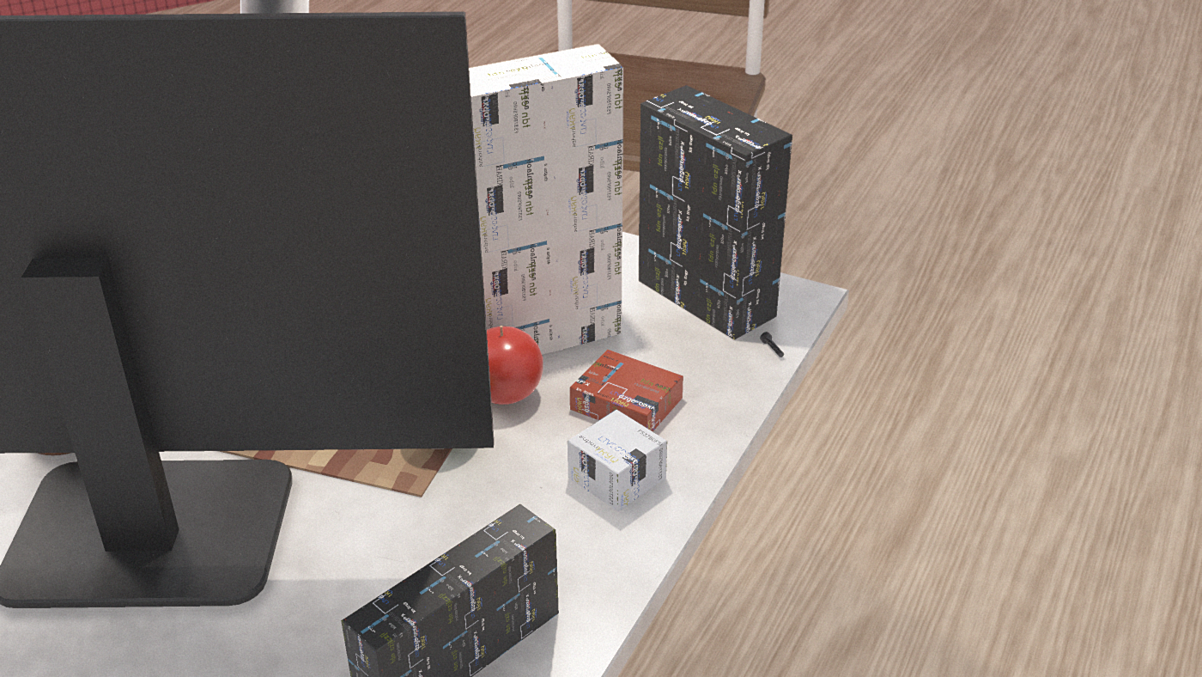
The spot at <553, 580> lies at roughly 1.04 m from the camera.
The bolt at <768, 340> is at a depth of 1.35 m.
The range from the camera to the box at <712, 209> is 1.31 m.
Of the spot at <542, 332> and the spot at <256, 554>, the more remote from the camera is the spot at <542, 332>.
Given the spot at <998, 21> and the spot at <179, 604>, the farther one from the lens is the spot at <998, 21>.
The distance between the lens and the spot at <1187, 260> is 2.90 m.
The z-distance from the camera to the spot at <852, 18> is 3.99 m.
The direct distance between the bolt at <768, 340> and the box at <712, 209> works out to 0.15 m.
